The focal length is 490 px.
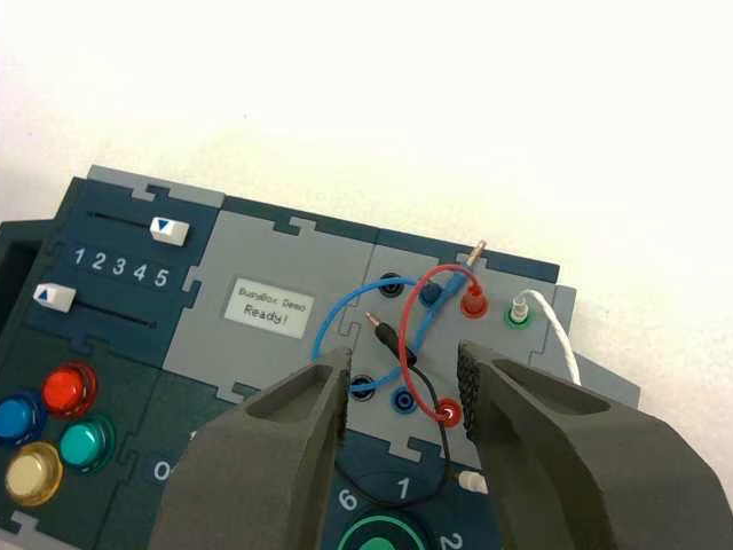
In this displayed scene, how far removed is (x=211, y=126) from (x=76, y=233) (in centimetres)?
15.7

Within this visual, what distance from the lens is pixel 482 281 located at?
0.836ft

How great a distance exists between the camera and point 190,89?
431 mm

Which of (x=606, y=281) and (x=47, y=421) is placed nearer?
(x=47, y=421)

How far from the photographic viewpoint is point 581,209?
0.345 metres

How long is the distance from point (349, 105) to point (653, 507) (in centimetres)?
37.7

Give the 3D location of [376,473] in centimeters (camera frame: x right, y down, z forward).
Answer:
(0.5, 9.9, 24.0)

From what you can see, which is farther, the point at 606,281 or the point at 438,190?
the point at 438,190

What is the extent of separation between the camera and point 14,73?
474 mm

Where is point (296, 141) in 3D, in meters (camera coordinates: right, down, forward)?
(-0.057, -0.109, 0.399)

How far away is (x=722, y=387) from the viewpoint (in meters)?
0.301

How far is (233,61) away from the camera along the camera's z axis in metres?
0.432

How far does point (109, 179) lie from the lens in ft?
1.032

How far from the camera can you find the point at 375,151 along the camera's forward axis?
1.262ft

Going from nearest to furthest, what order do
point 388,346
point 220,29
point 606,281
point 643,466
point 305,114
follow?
1. point 643,466
2. point 388,346
3. point 606,281
4. point 305,114
5. point 220,29

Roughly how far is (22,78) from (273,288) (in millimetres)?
391

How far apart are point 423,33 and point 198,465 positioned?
0.410 m

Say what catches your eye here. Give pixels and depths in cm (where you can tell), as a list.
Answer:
- red wire [402, 332]
- small blue wire [329, 317]
- black lead [414, 364]: 24.7 cm
